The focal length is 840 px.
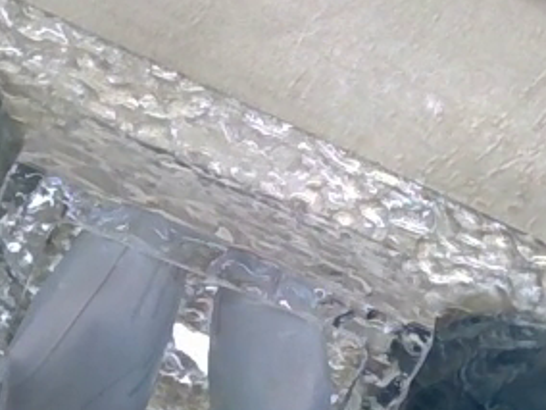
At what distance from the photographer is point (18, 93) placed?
0.843 ft

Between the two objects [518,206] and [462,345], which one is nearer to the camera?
[462,345]

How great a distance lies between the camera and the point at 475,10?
260 mm

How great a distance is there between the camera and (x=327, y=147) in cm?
26.4

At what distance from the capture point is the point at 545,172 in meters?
0.271

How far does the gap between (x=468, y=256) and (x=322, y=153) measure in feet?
0.195

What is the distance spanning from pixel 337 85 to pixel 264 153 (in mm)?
31

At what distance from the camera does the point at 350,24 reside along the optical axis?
0.850 ft

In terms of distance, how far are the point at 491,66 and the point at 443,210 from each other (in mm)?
48

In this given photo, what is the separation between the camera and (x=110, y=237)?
0.179m

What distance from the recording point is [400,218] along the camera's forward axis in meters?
0.269

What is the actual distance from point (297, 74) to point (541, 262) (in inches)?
4.00

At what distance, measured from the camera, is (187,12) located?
10.08 inches

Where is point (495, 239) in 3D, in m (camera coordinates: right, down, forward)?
(0.073, 0.011, 0.272)

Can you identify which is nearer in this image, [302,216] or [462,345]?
[462,345]

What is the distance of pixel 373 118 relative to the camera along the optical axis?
0.868ft

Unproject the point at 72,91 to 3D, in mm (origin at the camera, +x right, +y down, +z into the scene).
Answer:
(-61, -34, 258)

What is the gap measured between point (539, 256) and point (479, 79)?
0.202 ft

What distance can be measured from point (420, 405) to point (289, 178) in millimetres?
82

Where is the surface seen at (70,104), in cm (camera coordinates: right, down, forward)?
(-6.2, -3.0, 25.8)
